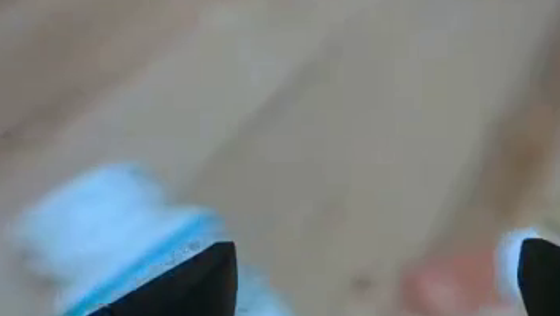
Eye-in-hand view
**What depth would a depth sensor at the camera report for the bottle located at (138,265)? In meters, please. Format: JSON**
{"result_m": 0.145}

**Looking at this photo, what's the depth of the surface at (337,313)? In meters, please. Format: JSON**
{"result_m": 0.199}

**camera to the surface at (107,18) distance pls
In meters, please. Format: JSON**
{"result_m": 0.204}

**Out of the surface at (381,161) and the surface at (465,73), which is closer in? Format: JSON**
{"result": "surface at (381,161)"}

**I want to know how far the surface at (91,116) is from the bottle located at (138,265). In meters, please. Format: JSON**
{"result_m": 0.070}

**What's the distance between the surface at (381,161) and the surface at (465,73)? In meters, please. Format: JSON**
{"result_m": 0.080}

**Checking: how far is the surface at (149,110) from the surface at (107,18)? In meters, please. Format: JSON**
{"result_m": 0.040}

